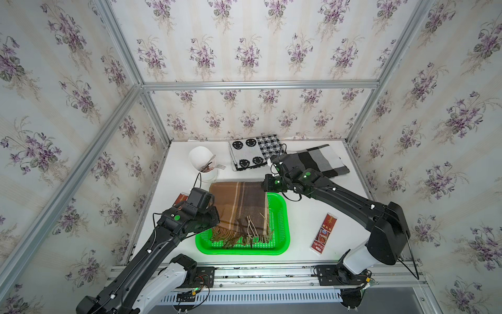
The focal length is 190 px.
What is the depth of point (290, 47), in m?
0.866
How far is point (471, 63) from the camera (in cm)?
59.7
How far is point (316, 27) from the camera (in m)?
0.813
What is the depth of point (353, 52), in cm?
88.2
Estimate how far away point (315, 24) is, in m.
0.803
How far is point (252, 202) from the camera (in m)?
0.824
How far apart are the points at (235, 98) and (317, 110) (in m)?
0.473
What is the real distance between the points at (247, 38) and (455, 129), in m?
0.850
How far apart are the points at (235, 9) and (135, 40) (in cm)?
44.8
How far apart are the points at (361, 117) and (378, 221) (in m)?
0.862
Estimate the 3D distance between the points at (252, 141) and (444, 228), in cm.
91.1
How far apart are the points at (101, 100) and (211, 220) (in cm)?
63.7
